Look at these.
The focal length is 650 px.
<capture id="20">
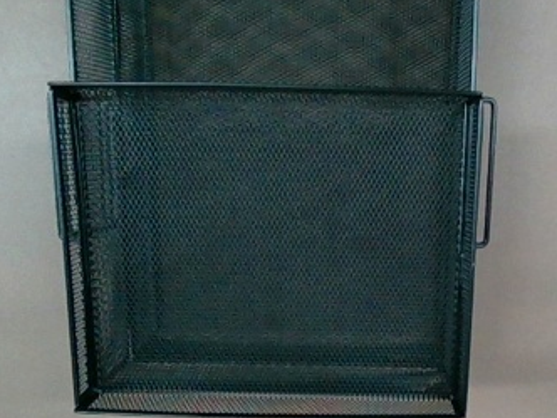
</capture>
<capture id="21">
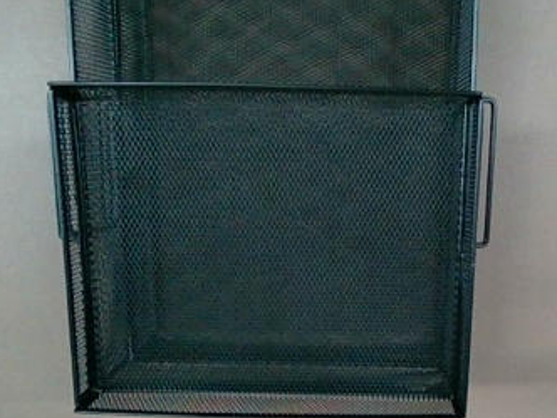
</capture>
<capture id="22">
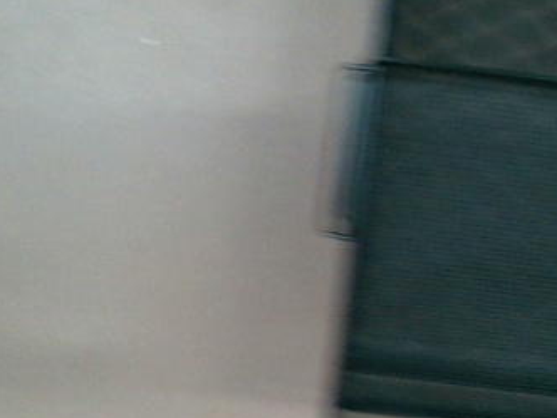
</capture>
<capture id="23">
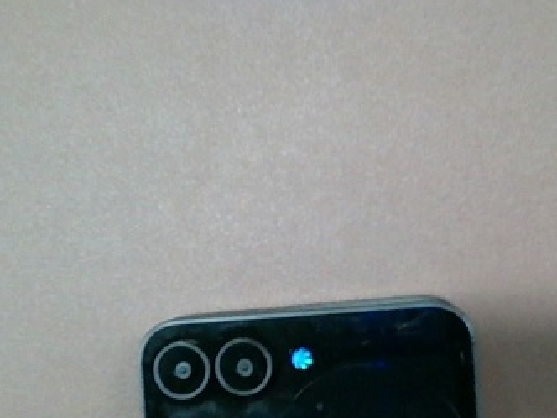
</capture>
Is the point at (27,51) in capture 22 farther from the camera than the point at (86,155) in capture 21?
yes

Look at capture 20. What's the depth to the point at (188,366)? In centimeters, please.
around 48.5 cm

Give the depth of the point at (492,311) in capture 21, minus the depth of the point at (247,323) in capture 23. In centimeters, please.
37.7 cm

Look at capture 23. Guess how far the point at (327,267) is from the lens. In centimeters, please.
around 15.4 cm

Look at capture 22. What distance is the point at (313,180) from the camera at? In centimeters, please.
around 48.2 cm

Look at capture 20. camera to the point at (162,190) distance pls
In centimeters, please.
around 54.6 cm

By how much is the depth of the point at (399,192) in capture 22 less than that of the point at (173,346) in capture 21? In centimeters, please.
7.9 cm

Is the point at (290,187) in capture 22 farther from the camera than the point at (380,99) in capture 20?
yes

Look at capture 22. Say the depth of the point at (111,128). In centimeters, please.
around 50.1 cm

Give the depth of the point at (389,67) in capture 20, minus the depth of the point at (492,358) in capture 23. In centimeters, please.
37.6 cm

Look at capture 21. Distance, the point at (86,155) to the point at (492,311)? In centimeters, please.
around 33.1 cm

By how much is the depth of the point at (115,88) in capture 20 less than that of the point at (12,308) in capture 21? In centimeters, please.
17.8 cm

